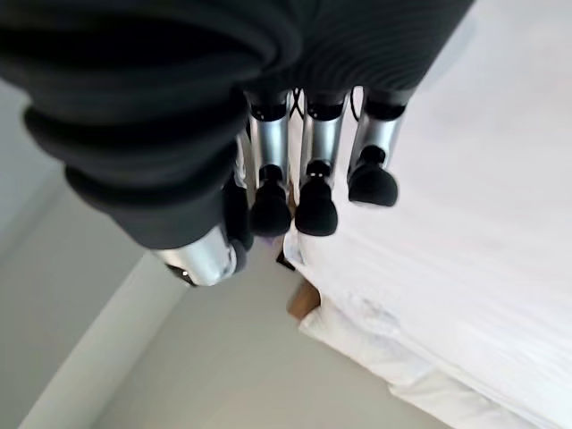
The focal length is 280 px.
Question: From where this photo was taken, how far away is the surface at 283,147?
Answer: About 13 cm

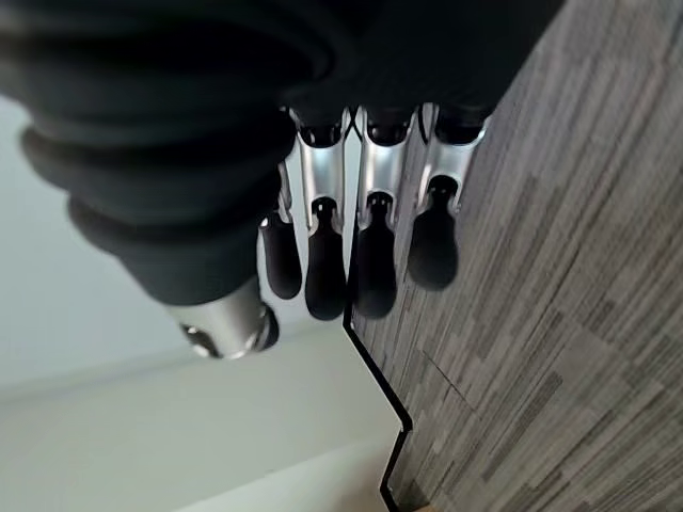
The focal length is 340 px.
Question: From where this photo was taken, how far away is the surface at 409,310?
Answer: About 128 cm

